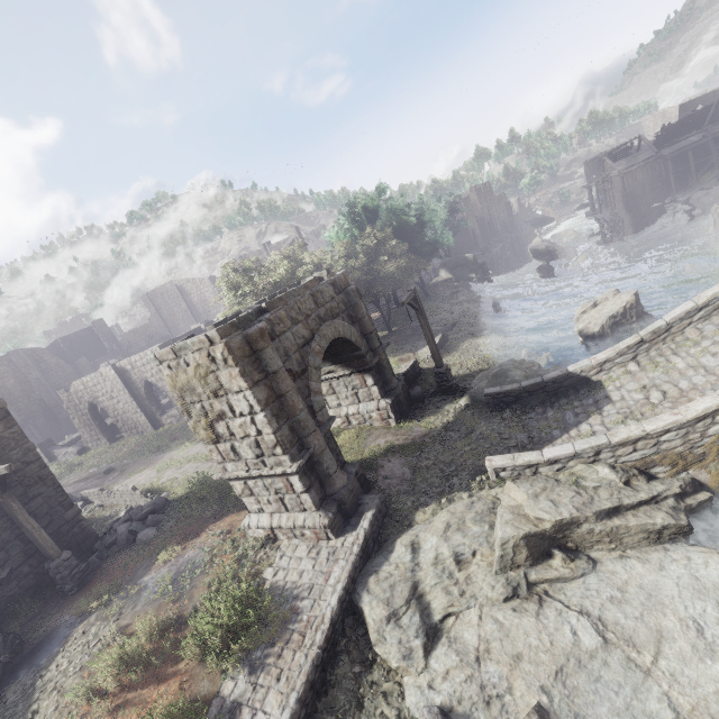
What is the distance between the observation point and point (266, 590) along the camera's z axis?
8.69 m

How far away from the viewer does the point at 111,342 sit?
2127 inches

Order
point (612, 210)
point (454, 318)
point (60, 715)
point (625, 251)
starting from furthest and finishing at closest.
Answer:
1. point (612, 210)
2. point (625, 251)
3. point (454, 318)
4. point (60, 715)

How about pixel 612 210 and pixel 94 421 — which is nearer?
pixel 94 421

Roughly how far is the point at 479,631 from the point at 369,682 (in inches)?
87.1

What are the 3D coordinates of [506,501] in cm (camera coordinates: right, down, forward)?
(344, 333, 843)

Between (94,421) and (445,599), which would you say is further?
(94,421)

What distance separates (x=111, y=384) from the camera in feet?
87.9

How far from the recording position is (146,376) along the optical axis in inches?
1025

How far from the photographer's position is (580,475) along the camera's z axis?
27.9ft

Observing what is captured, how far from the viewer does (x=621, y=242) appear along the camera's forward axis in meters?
40.7

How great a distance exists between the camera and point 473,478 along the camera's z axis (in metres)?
10.1

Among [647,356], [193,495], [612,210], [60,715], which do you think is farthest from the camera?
[612,210]

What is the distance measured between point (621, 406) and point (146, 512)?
55.4 ft

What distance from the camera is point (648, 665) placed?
5.79 m

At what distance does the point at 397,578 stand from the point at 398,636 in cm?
117

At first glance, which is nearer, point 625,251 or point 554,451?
point 554,451

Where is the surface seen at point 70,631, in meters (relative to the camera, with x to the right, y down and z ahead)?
(-7.81, 7.36, 9.71)

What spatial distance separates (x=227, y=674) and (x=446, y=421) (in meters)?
9.43

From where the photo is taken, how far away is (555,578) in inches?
284

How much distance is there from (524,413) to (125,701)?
12.1m

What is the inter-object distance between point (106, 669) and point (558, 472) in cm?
1082

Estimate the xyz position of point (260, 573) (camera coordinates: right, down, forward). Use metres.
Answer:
(-2.56, 5.50, 9.24)
